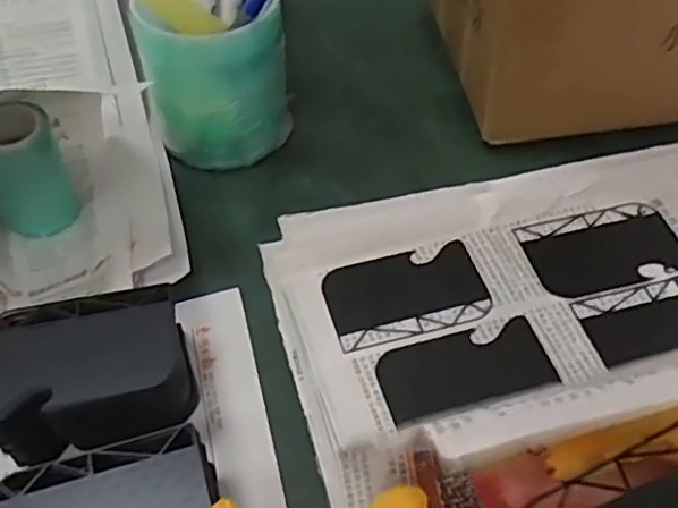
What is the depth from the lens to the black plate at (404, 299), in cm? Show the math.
Edge pixels: (330, 314), (479, 273)
Physical size parallel to the image plane ≈ 8.3 cm
Size in pixels = √((479 − 330)² + (314 − 273)²) = 155 px
Focal length ≈ 700 px
Depth = focal length × physical size / size in pixels = 700 × 8.3 / 155 = 37.5 cm
